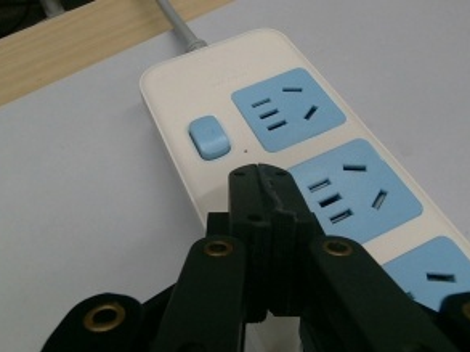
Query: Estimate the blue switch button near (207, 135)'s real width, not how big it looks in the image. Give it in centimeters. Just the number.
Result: 1.2
